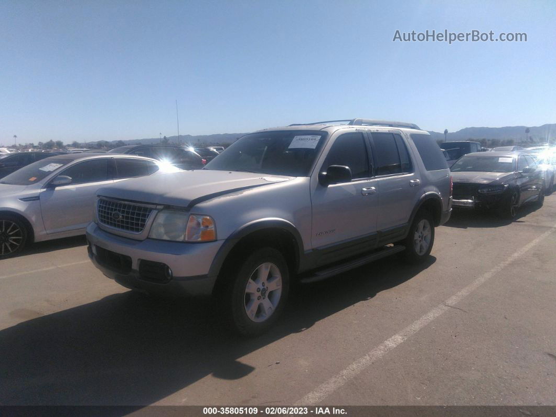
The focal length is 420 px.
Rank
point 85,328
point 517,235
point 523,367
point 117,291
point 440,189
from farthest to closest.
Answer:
point 517,235 → point 440,189 → point 117,291 → point 85,328 → point 523,367

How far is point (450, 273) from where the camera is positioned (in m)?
5.88

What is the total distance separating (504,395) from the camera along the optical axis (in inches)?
119

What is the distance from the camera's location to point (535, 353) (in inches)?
143

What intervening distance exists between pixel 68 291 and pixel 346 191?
3.51m

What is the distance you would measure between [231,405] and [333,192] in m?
2.38

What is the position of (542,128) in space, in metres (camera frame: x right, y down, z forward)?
(38.82, -11.72, 61.00)

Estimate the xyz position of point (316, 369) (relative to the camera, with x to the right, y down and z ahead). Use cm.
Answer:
(31, 130, 335)

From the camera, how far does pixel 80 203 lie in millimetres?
7027

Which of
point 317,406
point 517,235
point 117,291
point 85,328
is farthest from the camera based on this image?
point 517,235

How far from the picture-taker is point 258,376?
3.25 m

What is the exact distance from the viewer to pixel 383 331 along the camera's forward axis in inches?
159

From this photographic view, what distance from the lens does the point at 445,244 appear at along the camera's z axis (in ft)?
25.0

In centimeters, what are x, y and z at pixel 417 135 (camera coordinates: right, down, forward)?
(209, -110, 624)

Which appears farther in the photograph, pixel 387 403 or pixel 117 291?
pixel 117 291

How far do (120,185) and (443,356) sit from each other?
3.40 meters

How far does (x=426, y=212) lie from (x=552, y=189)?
40.7ft

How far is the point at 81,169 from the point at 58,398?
5.16 metres

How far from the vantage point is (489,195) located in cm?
959

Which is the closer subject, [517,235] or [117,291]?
[117,291]

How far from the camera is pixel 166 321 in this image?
4.22 m

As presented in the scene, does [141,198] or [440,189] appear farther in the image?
[440,189]

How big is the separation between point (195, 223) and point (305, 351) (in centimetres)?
147
